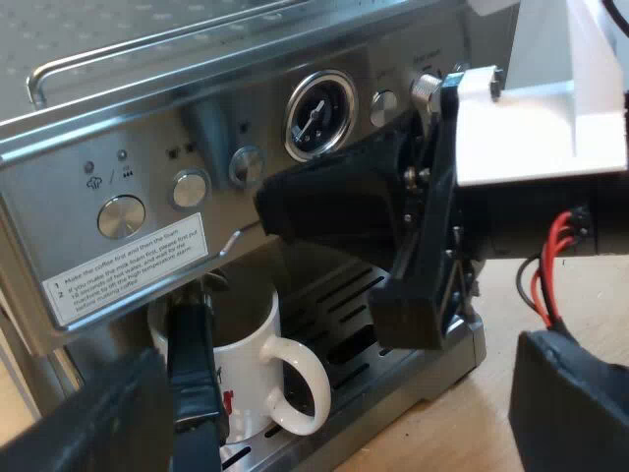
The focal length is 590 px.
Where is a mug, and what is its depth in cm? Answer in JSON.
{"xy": [250, 346], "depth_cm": 35.3}
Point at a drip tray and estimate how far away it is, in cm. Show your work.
Pixel: (376, 383)
Endpoints: (286, 299), (377, 432)
Apparent span = √((377 - 286)² + (432 - 299)²) = 161 px
True span ≈ 13.1 cm
Distance from the camera = focal length · true span / apparent span = 590 · 13.1 / 161 = 48.0 cm
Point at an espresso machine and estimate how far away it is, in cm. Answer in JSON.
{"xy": [142, 142], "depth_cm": 22.4}
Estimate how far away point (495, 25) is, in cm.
34.1
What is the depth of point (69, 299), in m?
0.236
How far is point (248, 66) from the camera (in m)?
0.241
